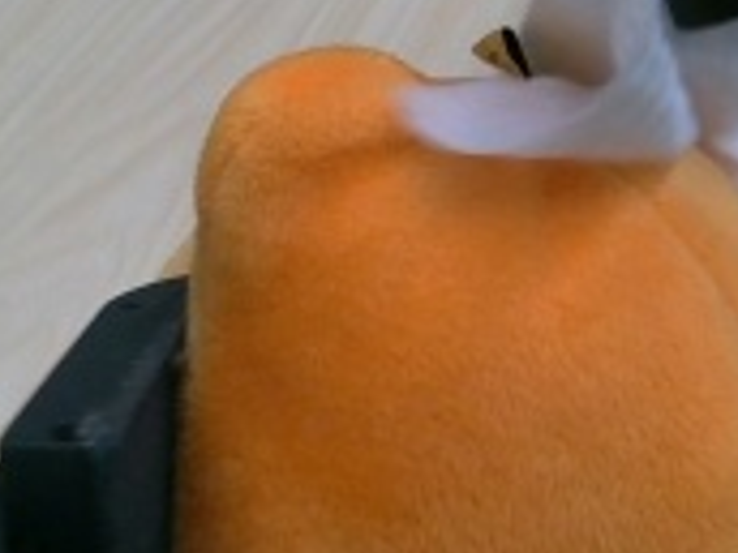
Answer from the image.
For this image, determine the depth of pixel column 508, row 520.
7.3 cm

Pixel column 607, row 452 or pixel column 173, row 242: which one is nearer the camera?
Pixel column 607, row 452

Depth estimate for pixel column 611, row 426, please.
7.5 cm

Pixel column 607, row 452 from pixel column 255, row 392, distance?
3.0 cm

